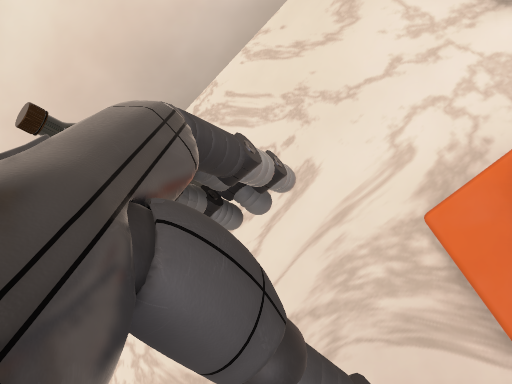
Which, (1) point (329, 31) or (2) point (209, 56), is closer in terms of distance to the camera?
(1) point (329, 31)

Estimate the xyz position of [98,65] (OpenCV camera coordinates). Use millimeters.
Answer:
(-343, -275, 997)

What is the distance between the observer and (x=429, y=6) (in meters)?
0.553

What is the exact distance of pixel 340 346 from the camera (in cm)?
45.8

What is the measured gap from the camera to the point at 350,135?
22.01 inches

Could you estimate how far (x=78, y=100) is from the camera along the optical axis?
3.411ft

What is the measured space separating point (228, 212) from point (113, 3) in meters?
0.871

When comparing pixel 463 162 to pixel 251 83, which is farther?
pixel 251 83

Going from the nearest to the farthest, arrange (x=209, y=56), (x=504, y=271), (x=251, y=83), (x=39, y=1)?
(x=504, y=271)
(x=251, y=83)
(x=39, y=1)
(x=209, y=56)

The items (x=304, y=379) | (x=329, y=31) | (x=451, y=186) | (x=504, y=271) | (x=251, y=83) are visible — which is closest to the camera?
(x=304, y=379)

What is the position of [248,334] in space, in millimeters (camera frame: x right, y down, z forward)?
(-1, 26, 83)

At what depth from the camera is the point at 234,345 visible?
3.25 inches

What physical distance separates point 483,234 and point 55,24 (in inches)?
35.06

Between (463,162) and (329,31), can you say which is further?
(329,31)

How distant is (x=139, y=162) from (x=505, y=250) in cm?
30.5

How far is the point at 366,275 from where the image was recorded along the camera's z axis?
1.540ft

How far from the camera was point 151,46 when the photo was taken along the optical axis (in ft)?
3.281

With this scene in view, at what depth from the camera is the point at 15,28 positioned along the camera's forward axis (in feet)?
2.952

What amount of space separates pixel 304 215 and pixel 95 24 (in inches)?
25.80

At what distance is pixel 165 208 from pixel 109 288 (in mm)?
20

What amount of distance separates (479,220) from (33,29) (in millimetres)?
902

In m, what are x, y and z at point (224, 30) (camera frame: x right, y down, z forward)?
(-0.070, -0.360, 1.021)

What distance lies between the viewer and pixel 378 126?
53.5 centimetres
